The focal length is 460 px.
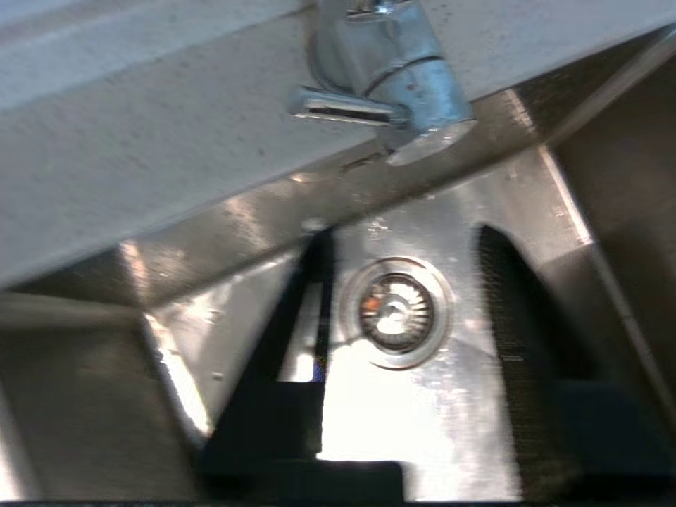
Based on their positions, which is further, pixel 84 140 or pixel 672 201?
pixel 672 201

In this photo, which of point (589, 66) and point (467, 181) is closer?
point (589, 66)

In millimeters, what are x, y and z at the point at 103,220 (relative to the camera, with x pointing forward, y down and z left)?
(249, -18, 122)

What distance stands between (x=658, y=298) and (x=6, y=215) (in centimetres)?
49.7

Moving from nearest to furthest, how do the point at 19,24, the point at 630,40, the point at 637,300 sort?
the point at 19,24, the point at 630,40, the point at 637,300

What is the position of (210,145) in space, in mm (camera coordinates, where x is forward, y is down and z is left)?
(262, -60, 70)

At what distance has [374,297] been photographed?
477 mm

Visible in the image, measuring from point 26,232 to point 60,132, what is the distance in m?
0.06

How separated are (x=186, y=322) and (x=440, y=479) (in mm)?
303

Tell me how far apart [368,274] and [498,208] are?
0.511 ft

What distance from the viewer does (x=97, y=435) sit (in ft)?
1.07

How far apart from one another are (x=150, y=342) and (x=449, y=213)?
1.091ft

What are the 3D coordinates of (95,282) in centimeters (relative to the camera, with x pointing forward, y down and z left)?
(30.1, 1.8, 15.3)

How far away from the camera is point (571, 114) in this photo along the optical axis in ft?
1.30

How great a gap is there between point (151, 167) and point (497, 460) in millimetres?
429

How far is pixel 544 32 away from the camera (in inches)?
11.68

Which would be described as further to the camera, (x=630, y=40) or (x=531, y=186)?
(x=531, y=186)

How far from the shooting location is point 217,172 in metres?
0.26

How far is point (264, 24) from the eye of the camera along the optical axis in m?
0.27

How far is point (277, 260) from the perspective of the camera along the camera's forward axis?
18.94 inches

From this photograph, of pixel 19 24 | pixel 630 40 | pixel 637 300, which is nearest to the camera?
pixel 19 24

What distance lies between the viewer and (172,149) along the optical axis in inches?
10.17

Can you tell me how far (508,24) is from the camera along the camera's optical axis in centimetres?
29.5
